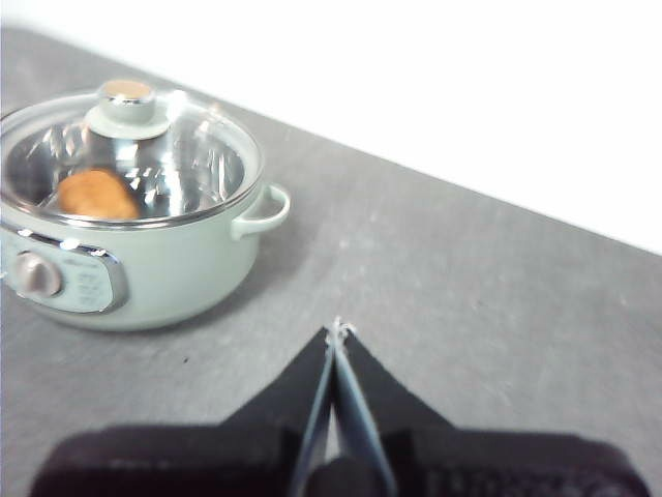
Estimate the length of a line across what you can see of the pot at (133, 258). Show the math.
Real size: about 21.3 cm
Opposite edges: (145, 84), (145, 329)
Size in the image = 329 - 84 = 245 px
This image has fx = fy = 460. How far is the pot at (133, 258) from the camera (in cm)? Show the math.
Distance = focal length * real size / size in the image = 460 * 21.3 / 245 = 40.0 cm
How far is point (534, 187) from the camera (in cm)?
73.7
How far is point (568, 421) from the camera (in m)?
0.45
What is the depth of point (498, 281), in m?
0.60
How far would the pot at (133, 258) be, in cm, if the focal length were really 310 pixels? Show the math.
Distance = focal length * real size / size in the image = 310 * 21.3 / 245 = 27.0 cm
